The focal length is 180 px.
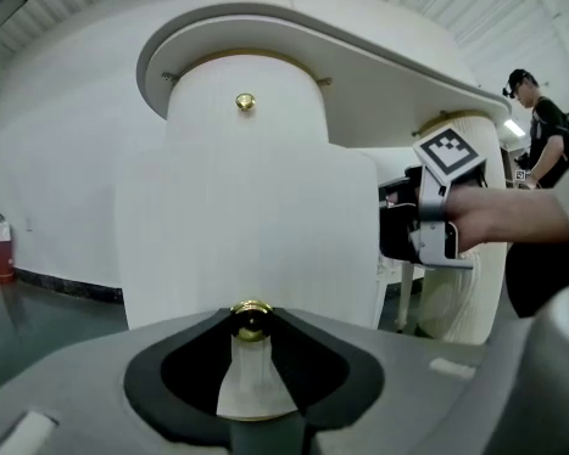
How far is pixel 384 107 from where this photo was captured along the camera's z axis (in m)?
0.443

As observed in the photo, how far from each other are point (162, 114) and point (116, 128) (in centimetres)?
57.7

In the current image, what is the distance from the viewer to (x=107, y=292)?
0.639 metres

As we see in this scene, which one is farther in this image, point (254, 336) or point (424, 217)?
point (424, 217)

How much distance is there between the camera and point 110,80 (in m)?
0.583

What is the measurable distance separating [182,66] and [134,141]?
65.3 cm

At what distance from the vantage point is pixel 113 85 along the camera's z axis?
59.3 centimetres

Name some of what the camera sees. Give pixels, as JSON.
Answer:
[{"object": "person", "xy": [546, 129]}]

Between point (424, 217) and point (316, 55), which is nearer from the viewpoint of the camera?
point (424, 217)

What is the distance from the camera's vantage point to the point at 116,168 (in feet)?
2.083

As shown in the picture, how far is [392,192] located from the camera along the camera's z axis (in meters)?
0.216

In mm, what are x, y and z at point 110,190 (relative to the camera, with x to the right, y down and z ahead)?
(-820, -175, 634)

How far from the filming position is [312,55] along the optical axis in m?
0.272

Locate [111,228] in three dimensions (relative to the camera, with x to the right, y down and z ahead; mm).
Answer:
(-808, 10, 643)

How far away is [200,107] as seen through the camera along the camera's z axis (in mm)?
234

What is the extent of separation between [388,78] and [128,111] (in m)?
1.092

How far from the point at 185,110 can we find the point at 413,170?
339mm
